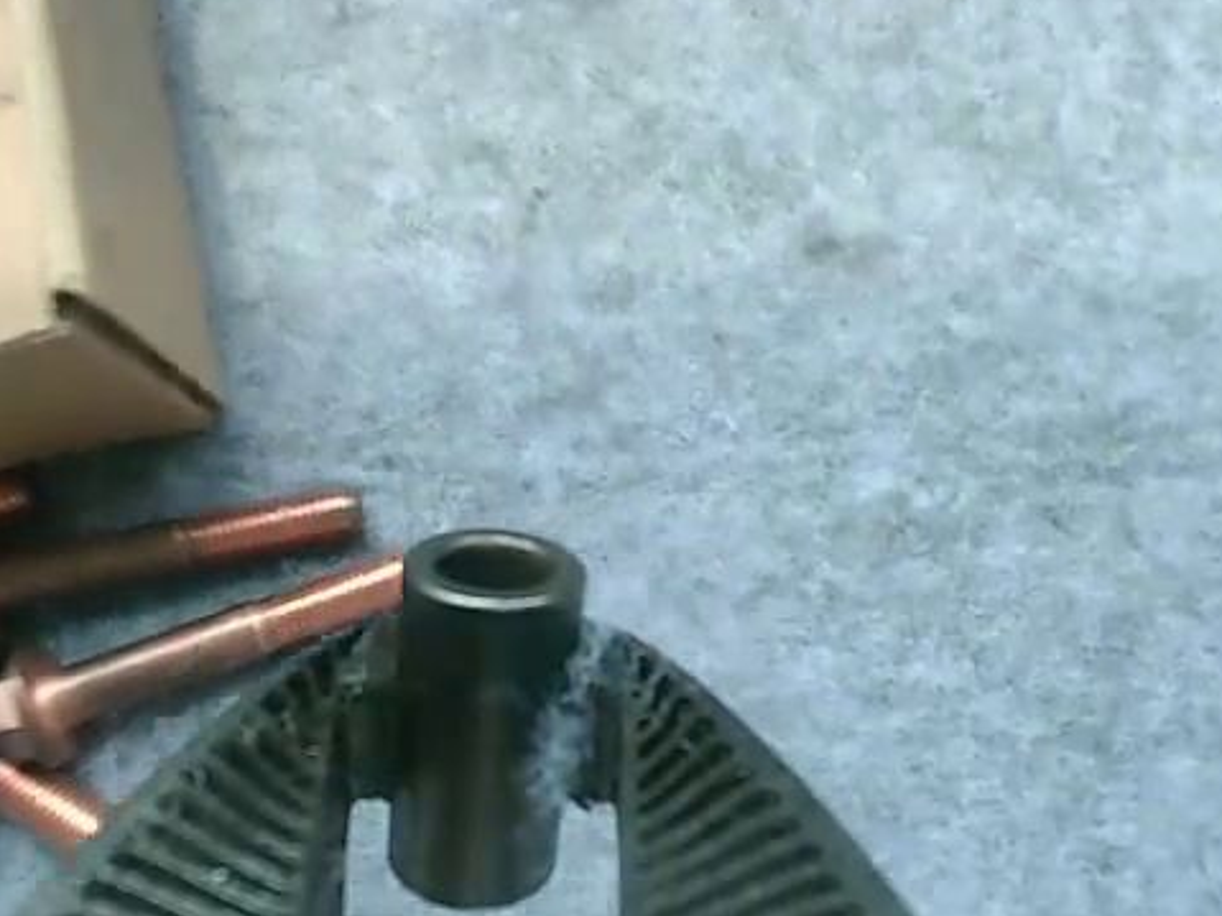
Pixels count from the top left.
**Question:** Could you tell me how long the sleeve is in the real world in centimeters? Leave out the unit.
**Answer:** 3.8

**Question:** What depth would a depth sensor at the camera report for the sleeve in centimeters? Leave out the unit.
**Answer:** 11.3

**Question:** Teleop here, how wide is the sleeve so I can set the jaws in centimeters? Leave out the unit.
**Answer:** 2.4

